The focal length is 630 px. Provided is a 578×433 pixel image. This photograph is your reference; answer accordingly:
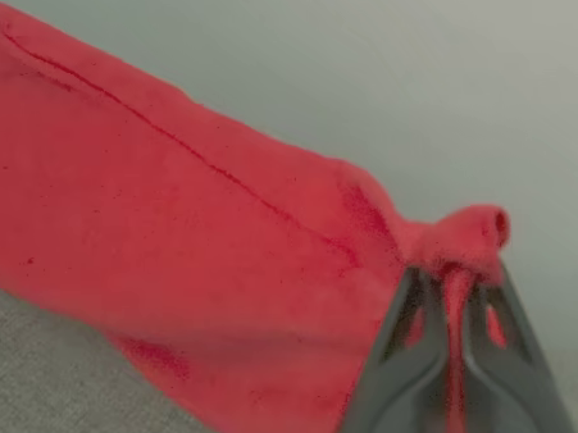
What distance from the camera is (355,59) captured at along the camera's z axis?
40.1 cm

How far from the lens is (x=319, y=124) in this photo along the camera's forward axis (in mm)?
457

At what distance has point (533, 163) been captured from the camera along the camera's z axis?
0.367 m

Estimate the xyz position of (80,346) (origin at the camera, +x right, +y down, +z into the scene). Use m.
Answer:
(-0.071, 0.046, 0.240)

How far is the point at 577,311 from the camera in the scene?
1.376 feet

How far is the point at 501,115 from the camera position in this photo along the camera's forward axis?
360 millimetres

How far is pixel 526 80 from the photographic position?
1.102 feet

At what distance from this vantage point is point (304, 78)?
1.439ft

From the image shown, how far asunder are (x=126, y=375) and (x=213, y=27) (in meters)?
0.292

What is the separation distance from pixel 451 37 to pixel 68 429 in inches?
10.55

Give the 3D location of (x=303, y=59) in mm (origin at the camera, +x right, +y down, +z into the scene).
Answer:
(10, -104, 428)

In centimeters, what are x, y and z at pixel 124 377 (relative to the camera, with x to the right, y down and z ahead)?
(-5.5, 5.5, 23.2)

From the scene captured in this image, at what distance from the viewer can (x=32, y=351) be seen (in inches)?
9.32

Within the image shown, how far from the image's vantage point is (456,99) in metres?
0.373
